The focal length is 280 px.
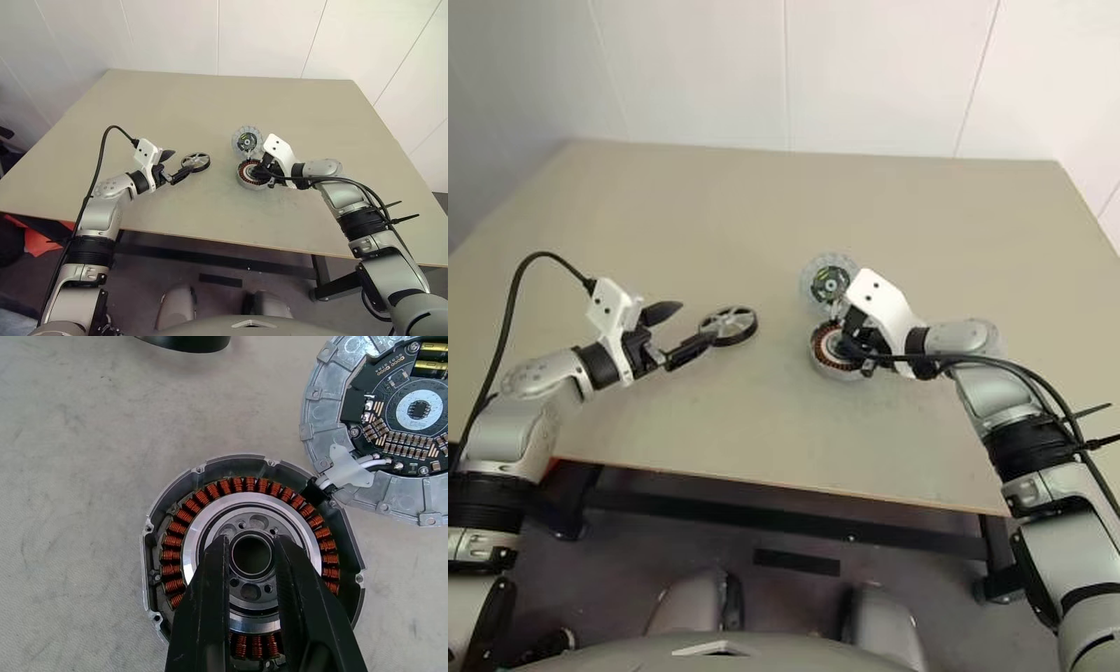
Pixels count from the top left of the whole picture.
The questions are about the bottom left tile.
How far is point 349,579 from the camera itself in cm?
11.7

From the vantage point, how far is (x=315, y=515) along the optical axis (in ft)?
0.427

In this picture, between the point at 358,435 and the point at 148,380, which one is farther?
the point at 148,380

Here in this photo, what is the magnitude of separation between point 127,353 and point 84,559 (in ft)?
0.457

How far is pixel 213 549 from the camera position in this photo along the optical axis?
8.9cm

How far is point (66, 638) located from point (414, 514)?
0.503 ft

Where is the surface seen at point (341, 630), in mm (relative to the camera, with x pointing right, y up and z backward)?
(27, -29, -61)

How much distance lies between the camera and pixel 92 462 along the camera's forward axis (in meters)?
0.148

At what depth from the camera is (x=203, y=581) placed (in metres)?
0.073

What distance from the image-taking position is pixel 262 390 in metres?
0.191

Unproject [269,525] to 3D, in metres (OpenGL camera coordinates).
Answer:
(0.021, -0.010, -0.121)

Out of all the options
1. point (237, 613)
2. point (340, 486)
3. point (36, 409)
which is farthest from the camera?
point (36, 409)

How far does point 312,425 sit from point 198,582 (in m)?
0.092

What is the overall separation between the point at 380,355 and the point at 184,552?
11.5cm

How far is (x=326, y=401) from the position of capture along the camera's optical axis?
124mm

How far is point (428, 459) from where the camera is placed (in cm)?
11.3
